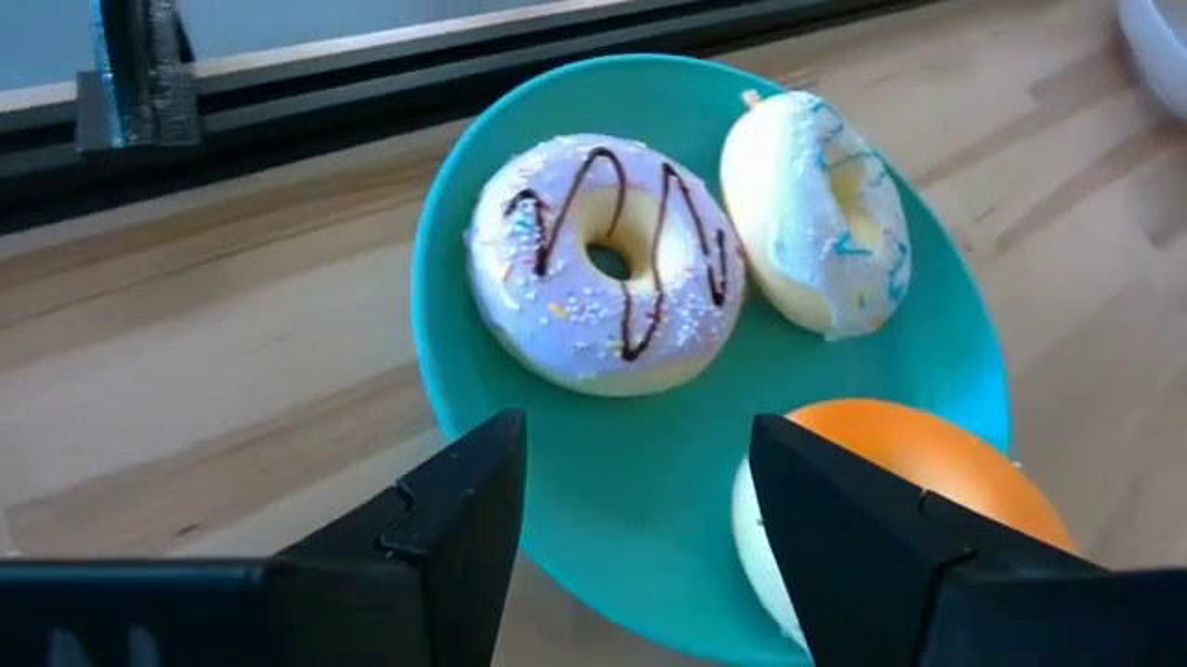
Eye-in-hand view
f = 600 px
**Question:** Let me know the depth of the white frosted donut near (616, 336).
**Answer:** 15.6 cm

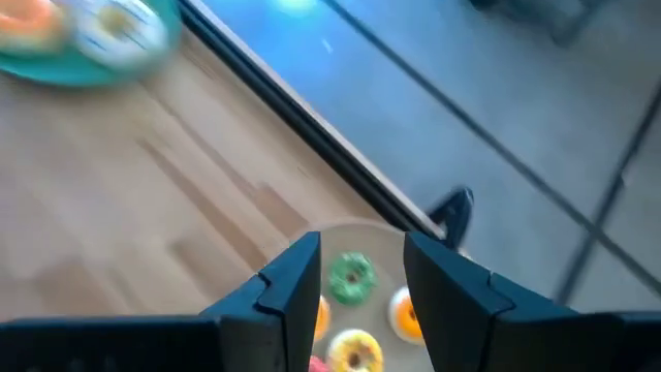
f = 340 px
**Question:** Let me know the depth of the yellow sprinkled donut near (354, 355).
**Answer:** 29.1 cm

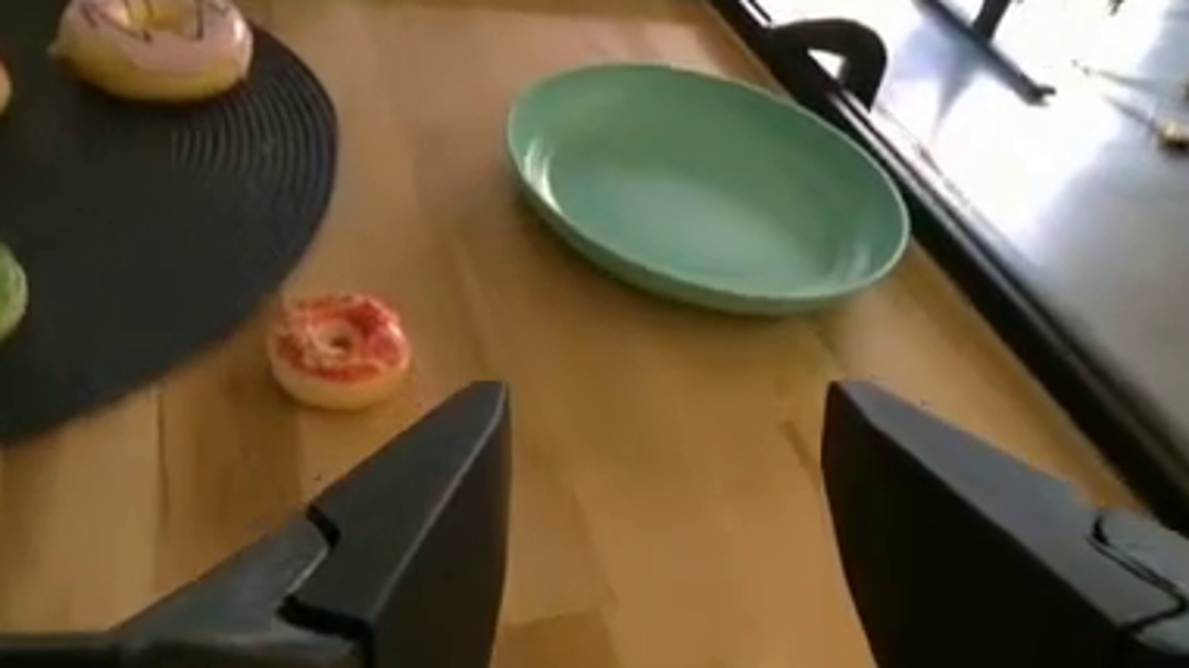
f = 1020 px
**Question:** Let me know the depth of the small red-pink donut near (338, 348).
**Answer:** 35.1 cm

